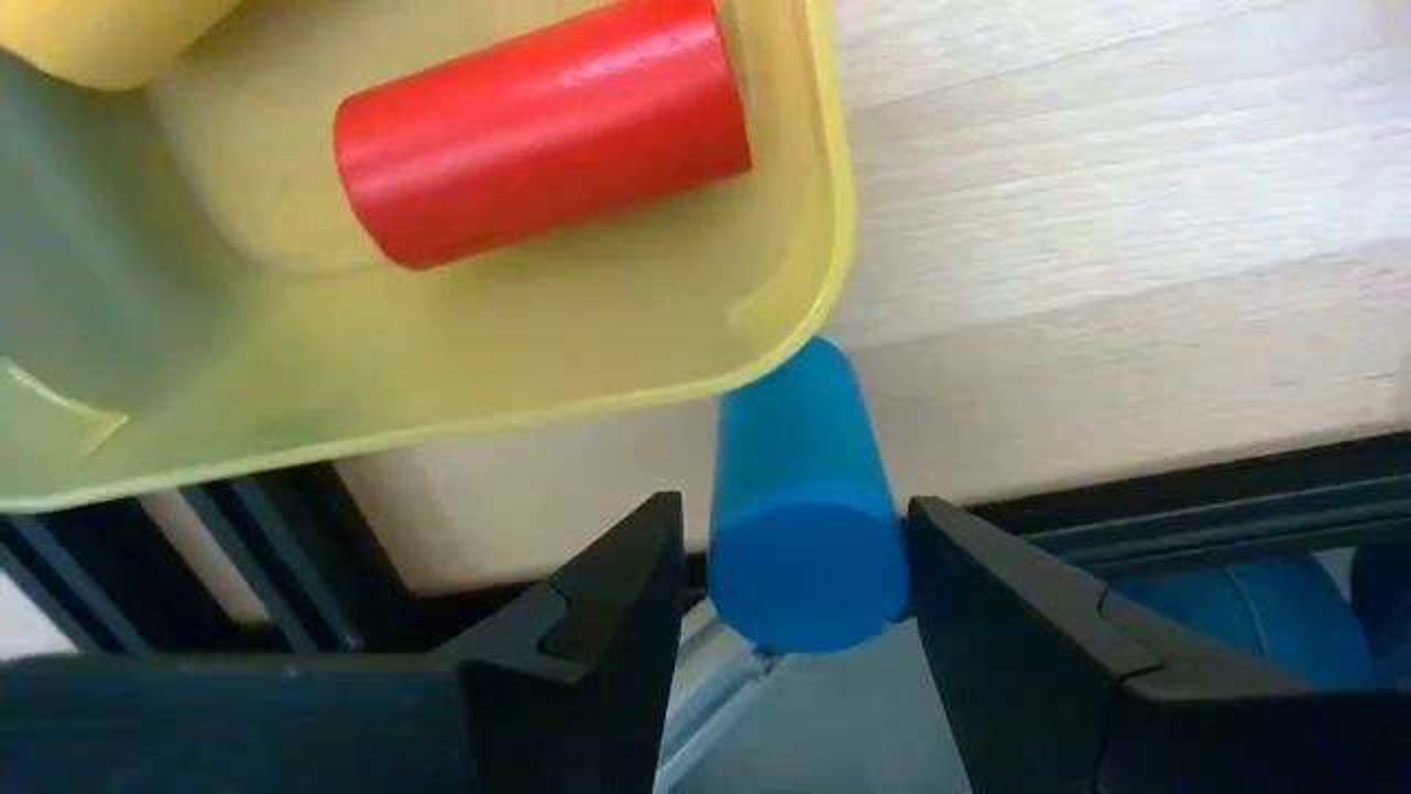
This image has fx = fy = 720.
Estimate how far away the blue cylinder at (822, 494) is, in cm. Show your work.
True size ≈ 2.6 cm
Edges: (711, 519), (886, 481)
Size in pixels = √((886 - 711)² + (519 - 481)²) = 179 px
Distance from the camera = focal length · true size / size in pixels = 720 · 2.6 / 179 = 10.5 cm
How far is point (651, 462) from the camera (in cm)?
17.1
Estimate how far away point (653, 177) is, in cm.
10.9
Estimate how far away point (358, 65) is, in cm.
12.6
